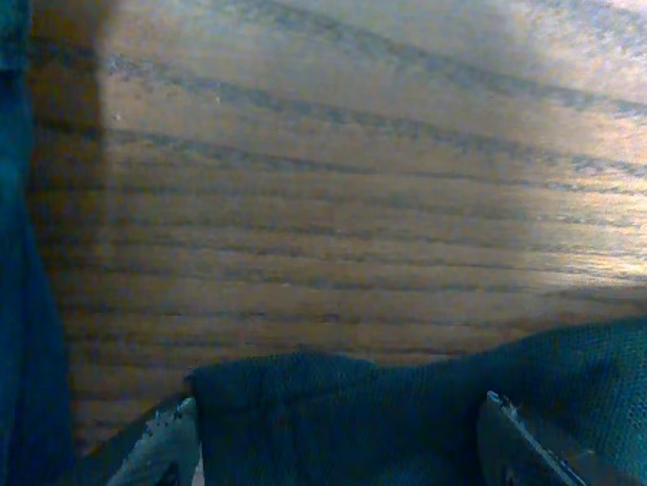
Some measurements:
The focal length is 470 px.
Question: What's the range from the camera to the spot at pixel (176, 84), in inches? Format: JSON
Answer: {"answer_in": 4.0}

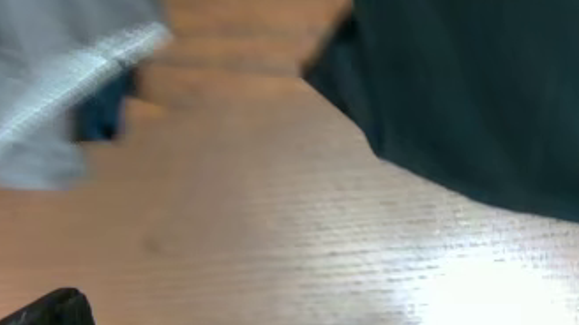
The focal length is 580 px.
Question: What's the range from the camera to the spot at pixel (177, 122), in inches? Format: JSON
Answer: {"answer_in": 10.4}

